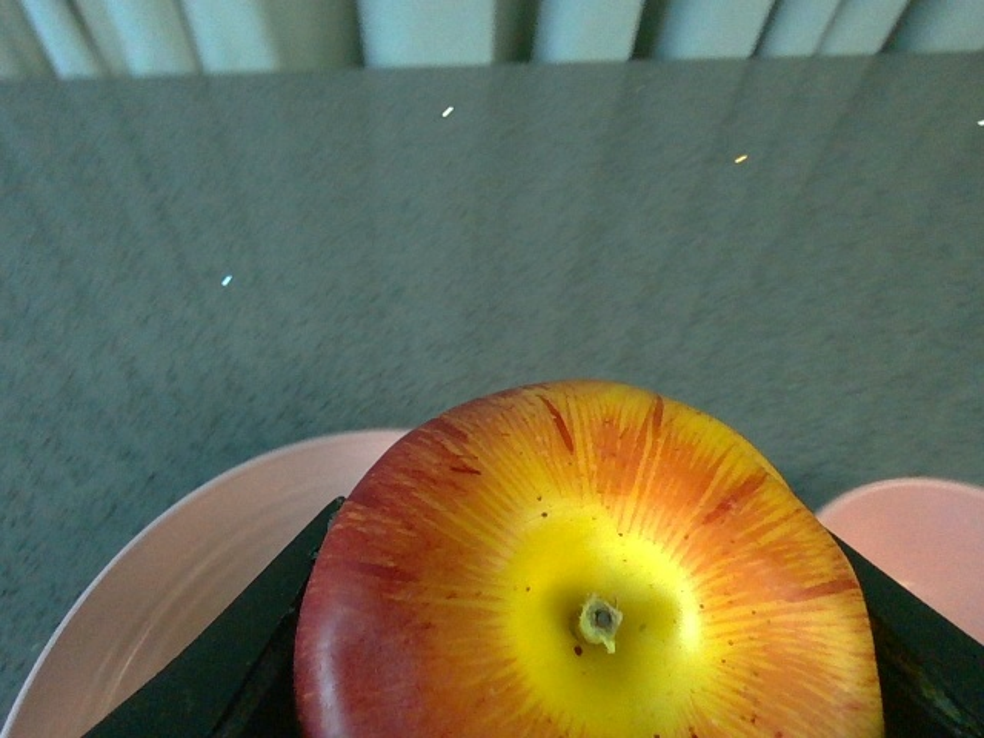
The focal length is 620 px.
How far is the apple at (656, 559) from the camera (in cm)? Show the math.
True span ≈ 6.1 cm
Edges: (317, 559), (846, 559)
Apparent span = 846 − 317 = 529 px
Depth = focal length × true span ÷ apparent span = 620 × 6.1 ÷ 529 = 7.1 cm
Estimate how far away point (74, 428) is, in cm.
25.2
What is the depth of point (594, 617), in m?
0.066
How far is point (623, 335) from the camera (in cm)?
31.1
